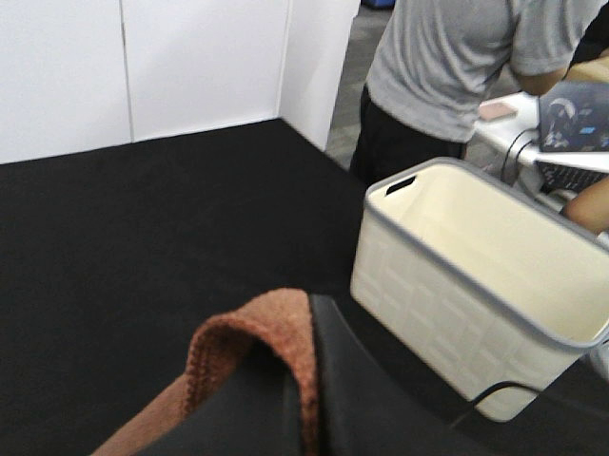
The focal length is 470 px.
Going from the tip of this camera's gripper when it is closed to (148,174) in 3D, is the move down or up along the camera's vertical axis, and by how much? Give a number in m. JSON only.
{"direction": "up", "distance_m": 0.102}

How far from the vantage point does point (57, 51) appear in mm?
910

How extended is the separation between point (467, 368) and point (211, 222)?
515 millimetres

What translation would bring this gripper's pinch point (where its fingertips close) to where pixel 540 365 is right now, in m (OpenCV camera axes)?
(0.299, 0.168, 0.476)

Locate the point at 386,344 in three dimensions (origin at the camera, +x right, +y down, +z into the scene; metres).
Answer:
(0.133, 0.218, 0.746)

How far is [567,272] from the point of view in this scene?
0.765 metres

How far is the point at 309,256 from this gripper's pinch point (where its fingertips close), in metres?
0.761

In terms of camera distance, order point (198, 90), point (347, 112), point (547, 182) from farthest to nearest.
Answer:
point (347, 112)
point (547, 182)
point (198, 90)

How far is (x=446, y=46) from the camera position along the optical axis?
3.333 ft

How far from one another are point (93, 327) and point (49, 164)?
0.445 m

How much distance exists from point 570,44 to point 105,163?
97.8 cm

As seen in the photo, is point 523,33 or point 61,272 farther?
point 523,33

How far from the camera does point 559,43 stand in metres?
0.928

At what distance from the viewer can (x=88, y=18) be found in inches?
35.81

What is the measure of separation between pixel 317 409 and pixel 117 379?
0.642 meters

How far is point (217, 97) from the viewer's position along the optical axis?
1194 millimetres

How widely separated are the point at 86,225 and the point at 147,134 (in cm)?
34.4

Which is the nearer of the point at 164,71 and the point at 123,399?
the point at 123,399

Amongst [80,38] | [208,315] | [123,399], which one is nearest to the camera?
[123,399]

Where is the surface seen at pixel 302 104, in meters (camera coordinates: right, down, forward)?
(-0.002, -0.356, 1.634)

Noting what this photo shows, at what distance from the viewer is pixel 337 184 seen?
1074 millimetres

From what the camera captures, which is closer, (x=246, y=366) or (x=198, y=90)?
(x=246, y=366)

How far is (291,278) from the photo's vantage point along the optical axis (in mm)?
827

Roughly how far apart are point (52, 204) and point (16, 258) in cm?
14.5

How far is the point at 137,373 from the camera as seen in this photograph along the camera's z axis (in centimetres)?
64.8

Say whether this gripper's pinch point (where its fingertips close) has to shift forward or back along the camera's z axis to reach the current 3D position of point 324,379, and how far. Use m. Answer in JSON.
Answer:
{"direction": "back", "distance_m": 0.040}

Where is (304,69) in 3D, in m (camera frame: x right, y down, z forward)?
(0.008, -0.452, 1.546)
